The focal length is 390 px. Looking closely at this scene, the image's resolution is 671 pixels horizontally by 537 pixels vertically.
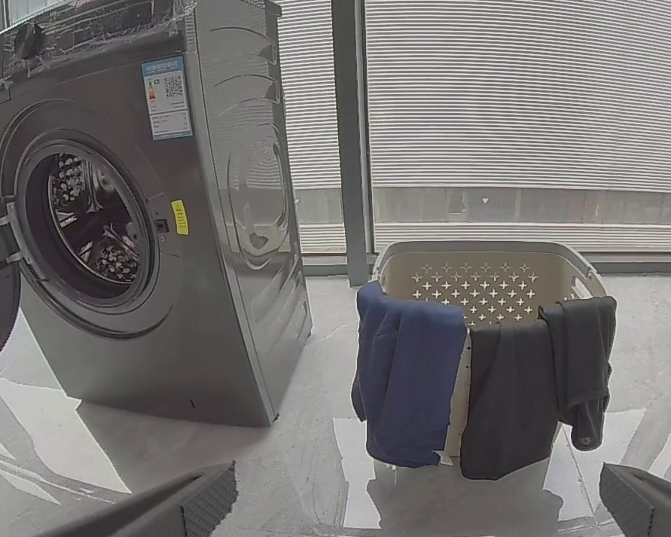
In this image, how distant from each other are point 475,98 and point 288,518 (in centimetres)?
125.1

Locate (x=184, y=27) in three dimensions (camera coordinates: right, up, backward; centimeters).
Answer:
(-21.6, 32.4, -47.7)

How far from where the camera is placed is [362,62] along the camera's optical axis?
1112 mm

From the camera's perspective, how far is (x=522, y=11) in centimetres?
99.4

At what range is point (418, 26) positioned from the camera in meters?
1.083

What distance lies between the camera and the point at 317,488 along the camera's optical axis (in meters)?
0.680

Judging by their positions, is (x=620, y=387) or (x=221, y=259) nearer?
(x=221, y=259)

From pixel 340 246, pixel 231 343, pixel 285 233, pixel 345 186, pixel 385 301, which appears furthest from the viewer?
pixel 340 246

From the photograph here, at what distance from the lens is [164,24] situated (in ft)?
1.520

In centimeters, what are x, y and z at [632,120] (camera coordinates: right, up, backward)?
(101.4, 53.0, -106.5)

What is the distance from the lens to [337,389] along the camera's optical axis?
91.9 centimetres

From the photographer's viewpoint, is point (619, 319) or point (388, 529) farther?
point (619, 319)

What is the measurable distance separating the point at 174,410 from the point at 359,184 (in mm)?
806

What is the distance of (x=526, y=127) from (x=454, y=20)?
0.423m

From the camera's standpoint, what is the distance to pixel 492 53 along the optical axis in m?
1.074

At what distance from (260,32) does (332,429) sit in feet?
2.706

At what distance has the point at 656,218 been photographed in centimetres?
120.3

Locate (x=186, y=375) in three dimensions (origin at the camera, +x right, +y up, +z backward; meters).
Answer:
(-0.308, -0.215, -0.775)

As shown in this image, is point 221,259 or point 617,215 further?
point 617,215

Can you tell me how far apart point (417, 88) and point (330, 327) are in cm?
80.5

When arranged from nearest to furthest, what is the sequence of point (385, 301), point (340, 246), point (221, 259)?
point (385, 301), point (221, 259), point (340, 246)

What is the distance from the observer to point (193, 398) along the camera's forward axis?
2.641ft

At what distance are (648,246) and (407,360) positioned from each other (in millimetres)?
1382
